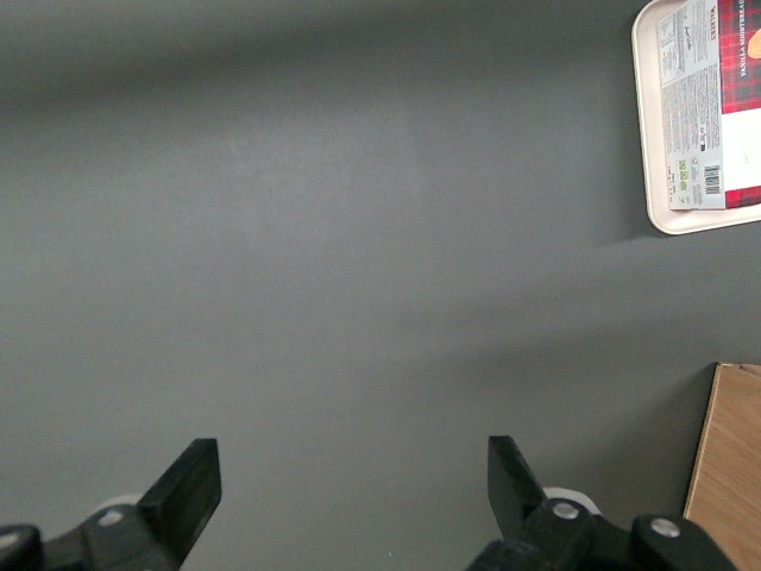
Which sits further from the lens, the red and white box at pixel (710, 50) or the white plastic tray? The white plastic tray
